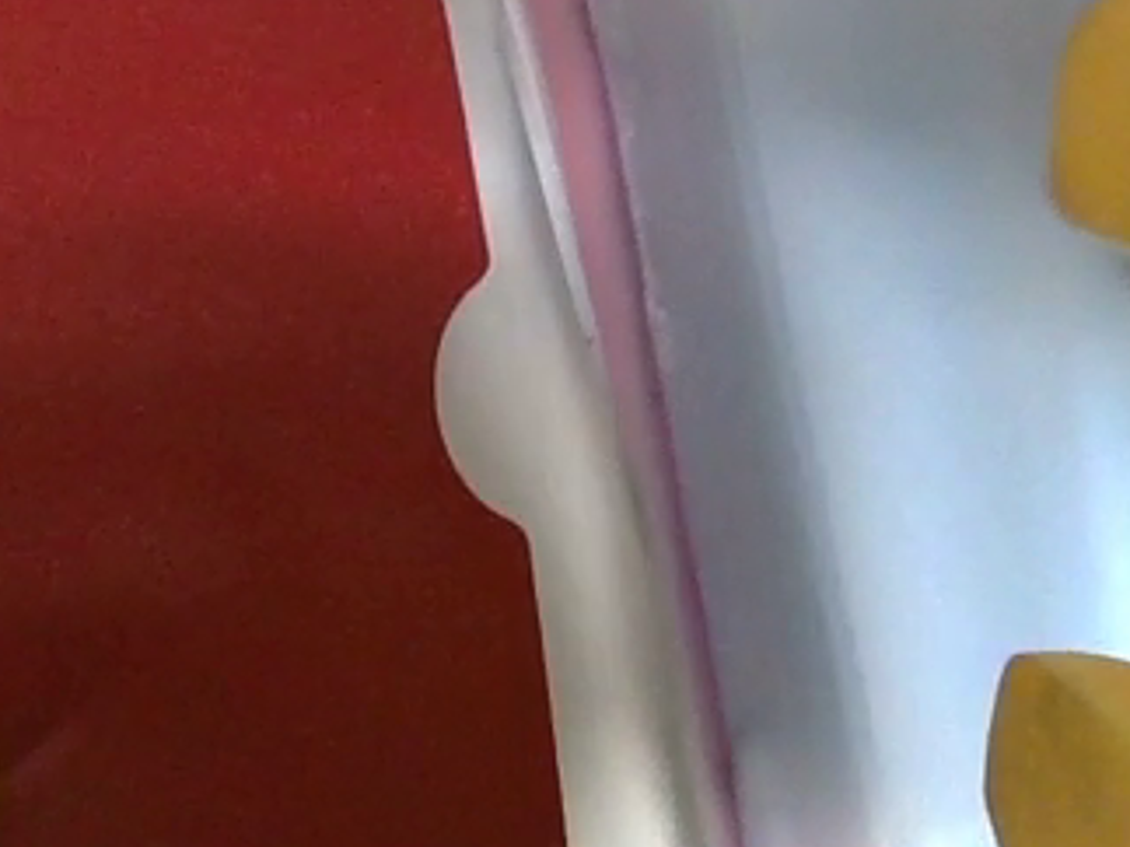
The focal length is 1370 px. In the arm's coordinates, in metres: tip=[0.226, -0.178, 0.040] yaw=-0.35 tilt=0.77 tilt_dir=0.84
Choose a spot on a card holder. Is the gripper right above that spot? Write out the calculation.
Card holder: pixel (138, 435)
Where the gripper would land: (407, 699)
Error right in the picture: about -0.022 m
Error up in the picture: about 0.021 m
Picture right, in the arm's axes = (cos(yaw), sin(yaw)) = (cos(-0.35), sin(-0.35)) = (0.939, -0.343)
Picture up, in the arm's axes = (-sin(yaw), cos(yaw)) = (0.343, 0.939)
Move = error right * picture right + error up * picture up = -0.022 * (0.939, -0.343) + 0.021 * (0.343, 0.939) = (-0.013, 0.027) m
Target = tip + move = (0.226, -0.178) + (-0.013, 0.027) = (0.213, -0.151) m
Distance to move = sqrt((-0.013)^2 + 0.027^2) = 0.030 m
Lined up (within 0.02 m)? 0.030 >= 0.02, so no
